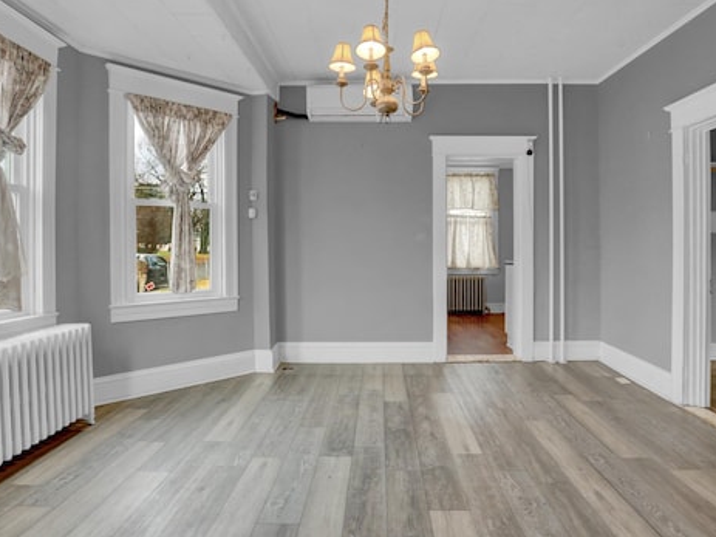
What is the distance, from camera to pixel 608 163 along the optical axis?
503cm

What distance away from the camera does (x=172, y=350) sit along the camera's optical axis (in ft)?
14.4

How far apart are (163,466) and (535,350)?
383cm

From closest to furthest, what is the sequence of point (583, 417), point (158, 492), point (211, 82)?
point (158, 492), point (583, 417), point (211, 82)

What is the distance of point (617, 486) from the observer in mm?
2630

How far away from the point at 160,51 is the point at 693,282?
4.53 m

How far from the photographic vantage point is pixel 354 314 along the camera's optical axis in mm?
5299

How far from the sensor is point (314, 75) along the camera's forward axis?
500 centimetres

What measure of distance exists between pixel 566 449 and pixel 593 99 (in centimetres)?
379

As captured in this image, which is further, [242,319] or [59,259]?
[242,319]

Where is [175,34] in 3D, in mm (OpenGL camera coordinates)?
(-1312, 1684, -3543)

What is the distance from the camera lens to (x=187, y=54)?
3.93 meters

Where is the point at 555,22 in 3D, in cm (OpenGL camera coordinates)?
(155, 193, -381)

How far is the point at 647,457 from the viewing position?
3.00 m

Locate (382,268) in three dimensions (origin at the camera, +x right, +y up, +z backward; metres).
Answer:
(0.26, 0.01, -5.27)

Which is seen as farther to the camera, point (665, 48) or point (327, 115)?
point (327, 115)

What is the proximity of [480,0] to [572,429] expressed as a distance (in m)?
3.05

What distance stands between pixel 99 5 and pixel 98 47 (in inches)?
30.7

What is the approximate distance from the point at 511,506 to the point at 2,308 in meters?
3.22

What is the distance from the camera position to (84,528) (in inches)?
90.0

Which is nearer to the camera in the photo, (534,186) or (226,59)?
(226,59)

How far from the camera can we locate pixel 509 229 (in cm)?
917

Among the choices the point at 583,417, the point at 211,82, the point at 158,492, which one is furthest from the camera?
the point at 211,82
